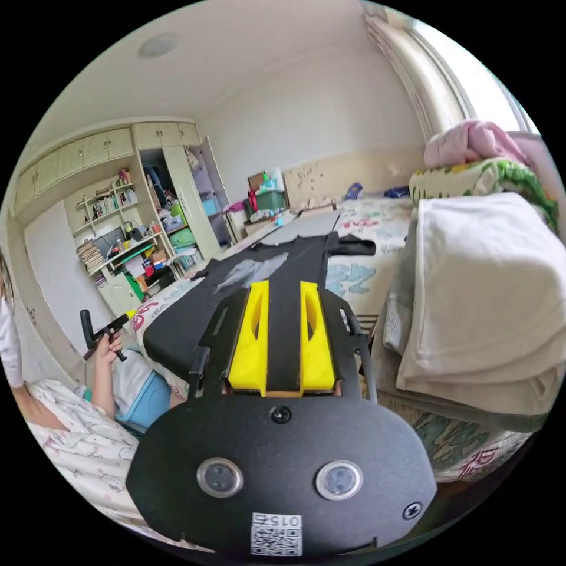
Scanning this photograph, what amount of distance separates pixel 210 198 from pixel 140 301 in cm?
320.6

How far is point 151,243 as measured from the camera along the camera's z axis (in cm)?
294.8

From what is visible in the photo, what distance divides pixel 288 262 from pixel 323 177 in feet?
10.00

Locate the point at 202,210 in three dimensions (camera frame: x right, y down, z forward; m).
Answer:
(-1.972, -1.926, 3.716)

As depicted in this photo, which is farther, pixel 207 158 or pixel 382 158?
pixel 207 158

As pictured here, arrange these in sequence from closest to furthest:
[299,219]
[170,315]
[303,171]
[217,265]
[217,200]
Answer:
[170,315], [217,265], [299,219], [303,171], [217,200]

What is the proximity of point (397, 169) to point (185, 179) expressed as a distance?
15.030 feet

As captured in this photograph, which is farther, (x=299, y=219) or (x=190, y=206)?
(x=190, y=206)

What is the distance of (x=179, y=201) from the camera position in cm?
319.8

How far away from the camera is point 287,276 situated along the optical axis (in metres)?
0.60

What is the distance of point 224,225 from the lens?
14.340 ft

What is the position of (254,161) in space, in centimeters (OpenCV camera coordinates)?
(-59.5, -290.9, 322.3)

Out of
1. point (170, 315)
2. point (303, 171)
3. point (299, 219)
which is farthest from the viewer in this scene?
point (303, 171)

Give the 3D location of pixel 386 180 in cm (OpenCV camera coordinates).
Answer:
(192.1, -191.0, 226.0)

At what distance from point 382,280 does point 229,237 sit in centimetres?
445.9

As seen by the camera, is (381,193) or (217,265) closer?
(217,265)

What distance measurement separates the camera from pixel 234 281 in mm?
714

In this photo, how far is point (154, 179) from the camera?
267.4 cm

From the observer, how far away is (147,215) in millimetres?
2836

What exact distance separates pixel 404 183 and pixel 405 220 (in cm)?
226.1

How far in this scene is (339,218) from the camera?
4.402 feet

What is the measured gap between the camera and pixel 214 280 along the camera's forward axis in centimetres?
80.5

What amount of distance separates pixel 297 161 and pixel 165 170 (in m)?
3.15
